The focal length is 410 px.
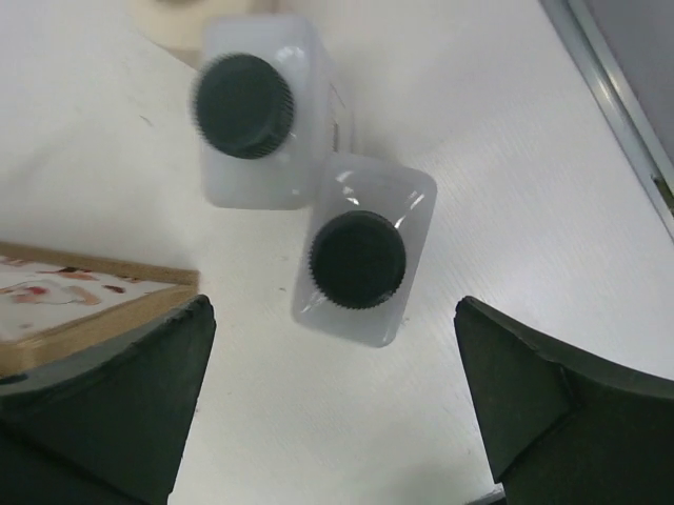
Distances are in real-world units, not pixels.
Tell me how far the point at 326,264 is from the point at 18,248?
364mm

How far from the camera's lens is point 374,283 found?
13.5 centimetres

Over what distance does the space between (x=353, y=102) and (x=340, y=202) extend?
0.169 meters

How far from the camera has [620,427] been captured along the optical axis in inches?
2.48

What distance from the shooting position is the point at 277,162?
0.157m

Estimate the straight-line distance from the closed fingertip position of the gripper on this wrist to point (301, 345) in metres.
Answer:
0.202

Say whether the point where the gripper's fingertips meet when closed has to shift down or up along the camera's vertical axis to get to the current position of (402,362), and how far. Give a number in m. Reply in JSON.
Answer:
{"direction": "down", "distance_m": 0.069}

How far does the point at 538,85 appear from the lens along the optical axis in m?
0.287

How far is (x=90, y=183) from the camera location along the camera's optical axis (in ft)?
1.133

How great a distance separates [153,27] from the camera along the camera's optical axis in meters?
0.191

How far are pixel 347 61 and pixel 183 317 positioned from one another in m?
0.249

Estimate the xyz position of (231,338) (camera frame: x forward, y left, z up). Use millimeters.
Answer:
(349, 92, -71)

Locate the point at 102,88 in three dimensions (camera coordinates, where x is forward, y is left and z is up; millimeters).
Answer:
(331, 193, 136)

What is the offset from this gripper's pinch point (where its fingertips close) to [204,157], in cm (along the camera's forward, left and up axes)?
(1.2, 5.1, 5.6)

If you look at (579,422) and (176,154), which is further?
(176,154)

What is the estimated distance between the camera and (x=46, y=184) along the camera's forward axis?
13.81 inches

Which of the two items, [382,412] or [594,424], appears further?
[382,412]

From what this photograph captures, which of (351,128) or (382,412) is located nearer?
(351,128)

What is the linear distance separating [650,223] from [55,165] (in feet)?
1.551

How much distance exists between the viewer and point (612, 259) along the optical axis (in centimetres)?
29.8

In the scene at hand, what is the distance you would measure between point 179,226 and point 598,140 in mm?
326

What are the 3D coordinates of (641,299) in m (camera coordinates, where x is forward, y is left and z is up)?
(0.300, -0.224, -0.032)

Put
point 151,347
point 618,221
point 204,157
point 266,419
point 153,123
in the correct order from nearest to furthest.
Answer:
1. point 151,347
2. point 204,157
3. point 618,221
4. point 153,123
5. point 266,419

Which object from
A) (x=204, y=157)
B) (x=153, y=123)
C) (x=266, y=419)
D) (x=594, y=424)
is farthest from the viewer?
(x=266, y=419)

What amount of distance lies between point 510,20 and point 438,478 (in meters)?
0.359

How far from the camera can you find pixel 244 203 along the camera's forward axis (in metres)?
0.164

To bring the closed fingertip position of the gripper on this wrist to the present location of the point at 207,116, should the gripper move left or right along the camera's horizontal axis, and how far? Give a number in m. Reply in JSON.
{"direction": "left", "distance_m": 0.044}
